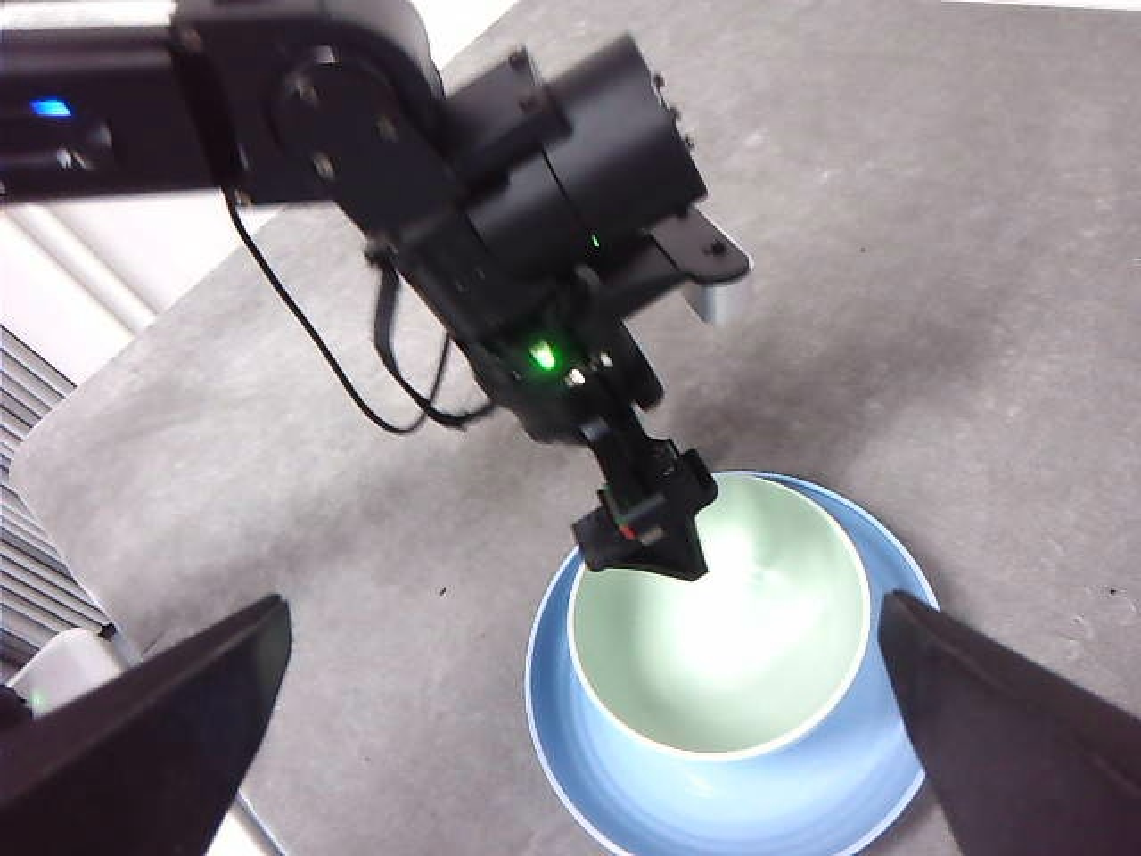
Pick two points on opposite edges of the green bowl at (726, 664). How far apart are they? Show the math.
Actual size ≈ 13.5 cm
Edges: (606, 713), (849, 543)
Size in the image = sqrt((849 - 606)^2 + (713 - 543)^2) = 297 px
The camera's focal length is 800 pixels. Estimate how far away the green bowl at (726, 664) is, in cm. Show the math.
Distance from the camera = focal length * actual size / size in the image = 800 * 13.5 / 297 = 36.4 cm
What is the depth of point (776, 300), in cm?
52.6
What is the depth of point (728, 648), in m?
0.397
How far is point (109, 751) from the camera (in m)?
0.083
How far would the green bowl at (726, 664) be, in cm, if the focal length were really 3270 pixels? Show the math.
Distance from the camera = focal length * actual size / size in the image = 3270 * 13.5 / 297 = 148.6 cm
